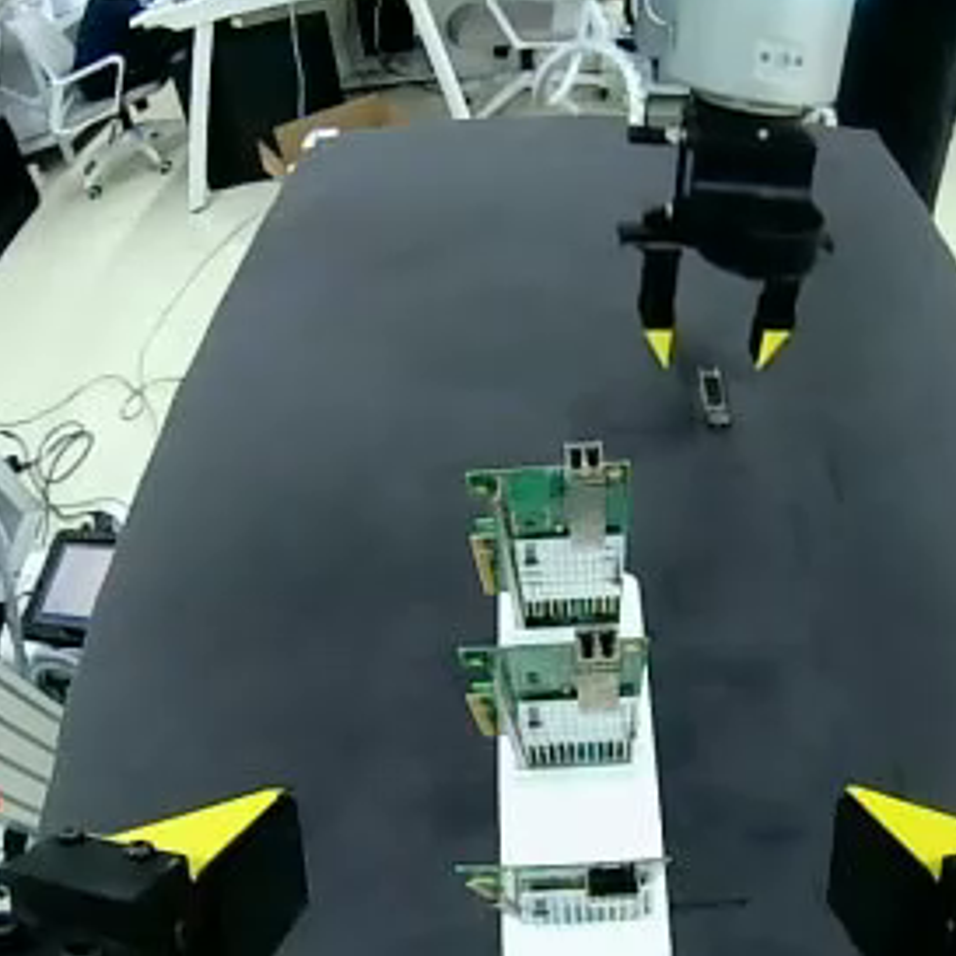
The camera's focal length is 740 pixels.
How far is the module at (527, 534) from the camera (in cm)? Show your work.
Real size ≈ 6.7 cm
Edge pixels: (470, 534), (625, 534)
Size in the image = 625 - 470 = 155 px
Distance = focal length · real size / size in the image = 740 · 6.7 / 155 = 32.0 cm
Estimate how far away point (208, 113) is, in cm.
184.8
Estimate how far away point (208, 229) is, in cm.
198.9
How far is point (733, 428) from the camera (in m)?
0.490
